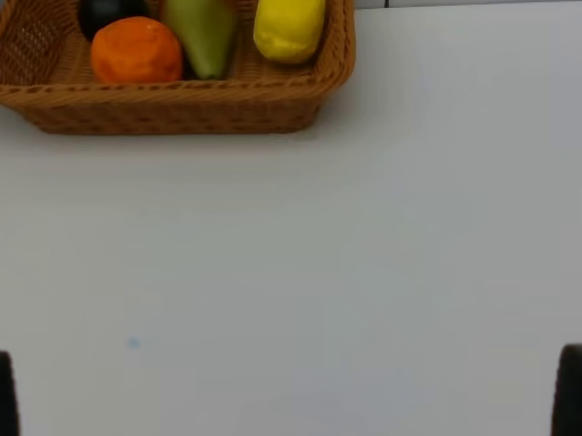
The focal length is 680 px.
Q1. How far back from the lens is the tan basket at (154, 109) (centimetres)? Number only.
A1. 51.4

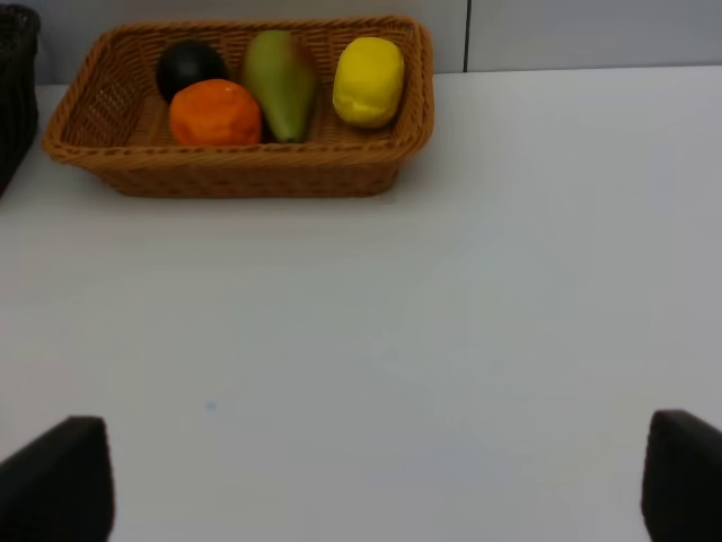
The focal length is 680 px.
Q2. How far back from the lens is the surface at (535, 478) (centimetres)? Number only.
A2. 38.9

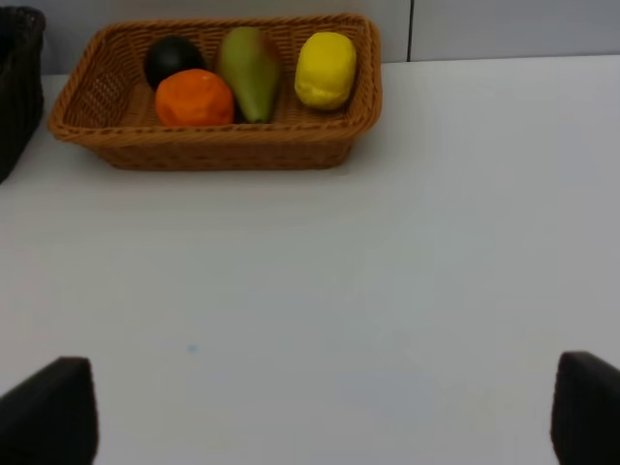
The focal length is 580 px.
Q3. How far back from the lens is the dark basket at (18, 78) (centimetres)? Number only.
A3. 55.2

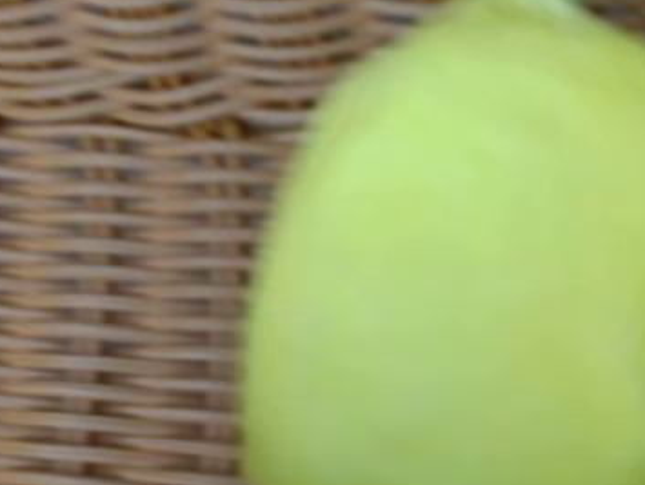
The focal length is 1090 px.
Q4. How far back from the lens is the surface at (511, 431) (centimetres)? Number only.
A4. 11.7

